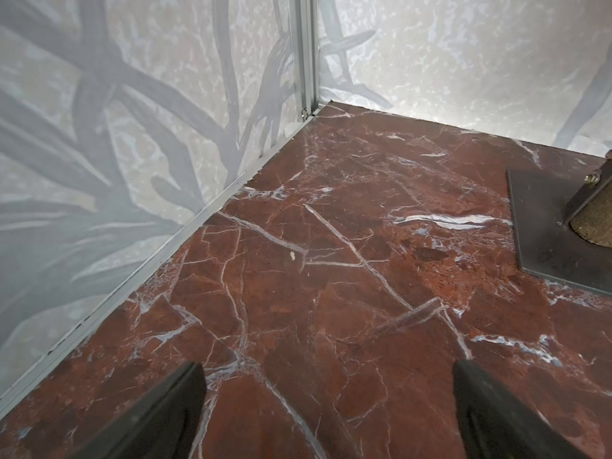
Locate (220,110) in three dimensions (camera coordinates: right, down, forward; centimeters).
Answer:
(-10.4, -13.8, 32.9)

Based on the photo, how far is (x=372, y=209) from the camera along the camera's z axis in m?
0.260

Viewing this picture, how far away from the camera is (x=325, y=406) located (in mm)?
154

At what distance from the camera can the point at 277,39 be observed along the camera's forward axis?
37.5 centimetres

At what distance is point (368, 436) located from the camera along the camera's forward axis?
0.143 meters

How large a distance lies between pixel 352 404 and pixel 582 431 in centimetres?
13.0

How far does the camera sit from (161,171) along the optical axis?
28.7 cm

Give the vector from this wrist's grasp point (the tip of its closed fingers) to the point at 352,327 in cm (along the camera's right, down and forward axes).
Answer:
(2.6, 1.6, 8.8)

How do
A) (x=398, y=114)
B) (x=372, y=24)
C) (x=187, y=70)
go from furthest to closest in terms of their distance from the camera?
(x=398, y=114), (x=372, y=24), (x=187, y=70)

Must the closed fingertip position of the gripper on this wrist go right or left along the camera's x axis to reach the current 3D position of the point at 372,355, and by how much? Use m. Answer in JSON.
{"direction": "right", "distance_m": 0.037}

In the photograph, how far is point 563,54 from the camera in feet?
0.920

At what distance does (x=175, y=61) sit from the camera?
265 millimetres

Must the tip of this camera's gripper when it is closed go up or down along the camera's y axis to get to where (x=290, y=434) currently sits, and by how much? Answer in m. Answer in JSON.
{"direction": "down", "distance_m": 0.059}

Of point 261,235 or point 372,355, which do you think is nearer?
point 372,355

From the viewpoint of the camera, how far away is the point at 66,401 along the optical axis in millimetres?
171

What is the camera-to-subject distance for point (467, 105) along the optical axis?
35.8cm

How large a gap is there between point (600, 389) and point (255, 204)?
0.294m

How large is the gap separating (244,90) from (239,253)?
22.8 cm

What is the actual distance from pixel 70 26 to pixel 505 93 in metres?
0.459

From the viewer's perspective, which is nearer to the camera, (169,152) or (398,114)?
(169,152)

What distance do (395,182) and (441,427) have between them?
0.213m

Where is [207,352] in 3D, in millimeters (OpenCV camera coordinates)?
(-66, 78, 182)

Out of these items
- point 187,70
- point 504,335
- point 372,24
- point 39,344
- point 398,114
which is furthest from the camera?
point 398,114

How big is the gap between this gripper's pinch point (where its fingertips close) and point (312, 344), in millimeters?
87

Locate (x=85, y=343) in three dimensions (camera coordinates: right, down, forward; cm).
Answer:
(-15.3, 7.5, 19.3)

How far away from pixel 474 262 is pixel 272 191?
0.208 meters
